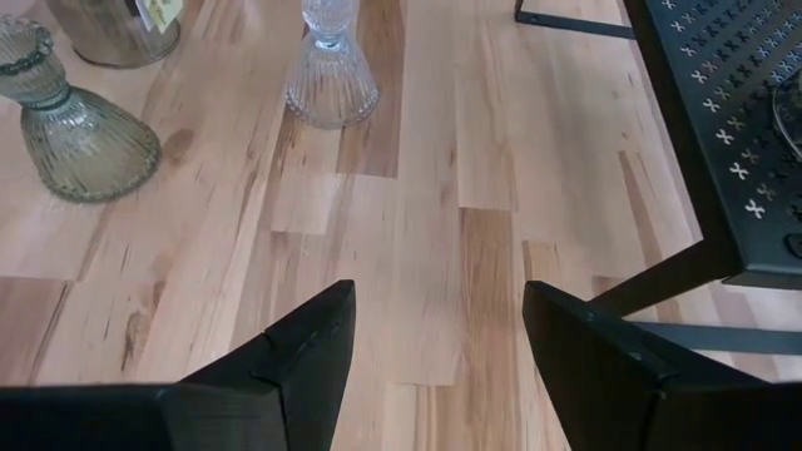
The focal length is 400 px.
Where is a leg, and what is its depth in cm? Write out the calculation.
Pixel: (697, 267)
Edge pixels: (654, 266), (667, 298)
Size in the image = √((667 − 654)² + (298 − 266)²) = 35 px
Real size ≈ 1.4 cm
Distance = focal length × real size ÷ size in the image = 400 × 1.4 ÷ 35 = 16.0 cm
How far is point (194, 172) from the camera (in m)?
0.273
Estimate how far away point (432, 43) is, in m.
0.363
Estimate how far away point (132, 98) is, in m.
0.294
